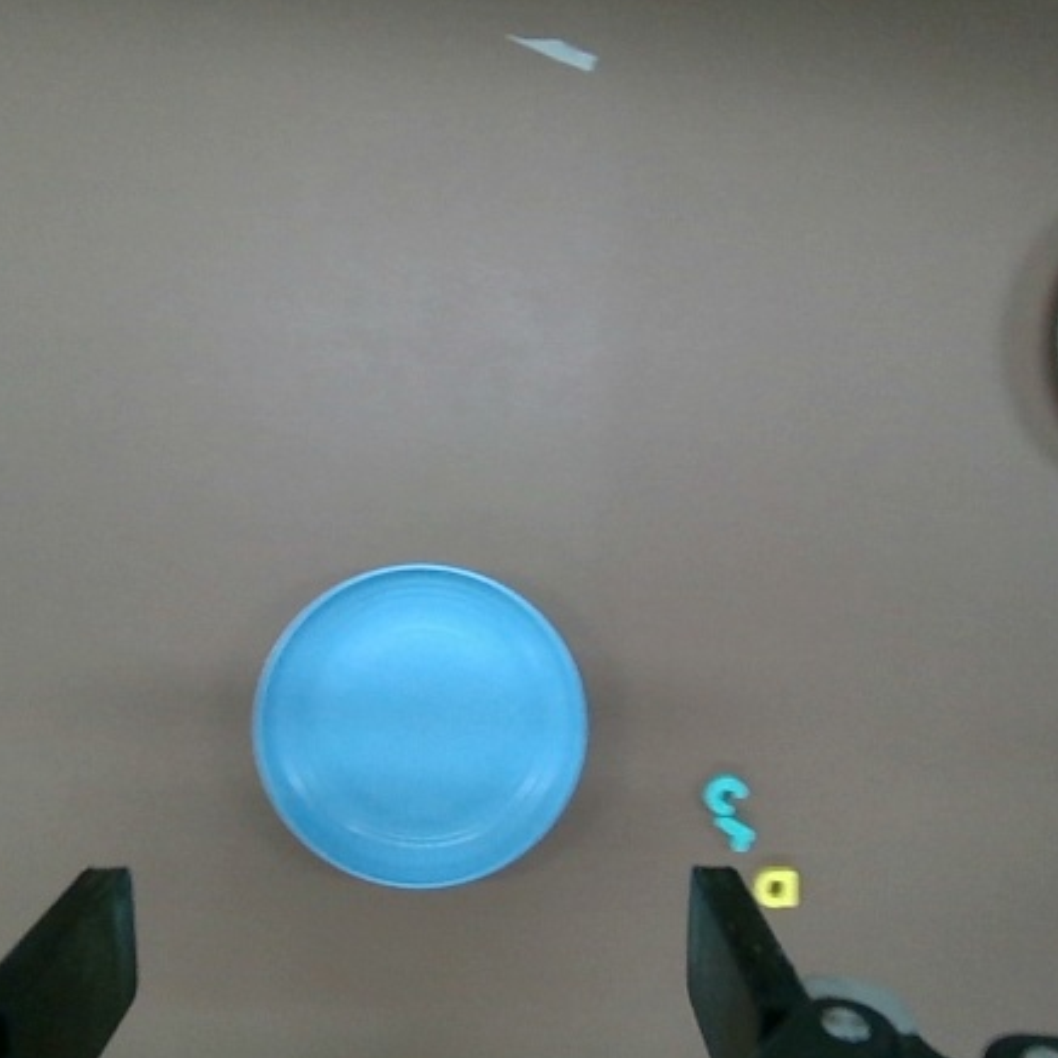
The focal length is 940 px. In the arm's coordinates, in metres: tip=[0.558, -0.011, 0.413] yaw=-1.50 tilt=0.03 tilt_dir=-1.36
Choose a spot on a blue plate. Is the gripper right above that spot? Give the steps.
Blue plate: pixel (421, 697)
Spot straight below the gripper: (440, 578)
Gap right in the image ~ -0.014 m
Gap up in the image ~ -0.075 m
Image right, in the arm's axes = (cos(yaw), sin(yaw)) = (cos(-1.50), sin(-1.50)) = (0.071, -0.997)
Image up, in the arm's axes = (-sin(yaw), cos(yaw)) = (0.997, 0.071)
Move = gap right * image right + gap up * image up = -0.014 * (0.071, -0.997) + (-0.075) * (0.997, 0.071) = (-0.076, 0.009) m
Target = tip + move = (0.558, -0.011) + (-0.076, 0.009) = (0.482, -0.002) m
Distance to move = sqrt((-0.076)**2 + 0.009**2) = 0.077 m
Lined up (within 0.02 m)? 0.077 >= 0.02, so no
